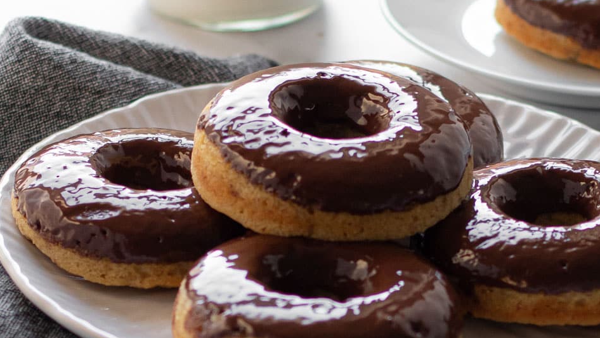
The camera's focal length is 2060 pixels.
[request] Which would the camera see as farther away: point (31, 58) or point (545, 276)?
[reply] Point (31, 58).
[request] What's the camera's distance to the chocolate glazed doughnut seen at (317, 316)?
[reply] 532 mm.
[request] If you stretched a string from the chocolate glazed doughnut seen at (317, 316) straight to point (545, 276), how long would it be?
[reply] 69 mm.
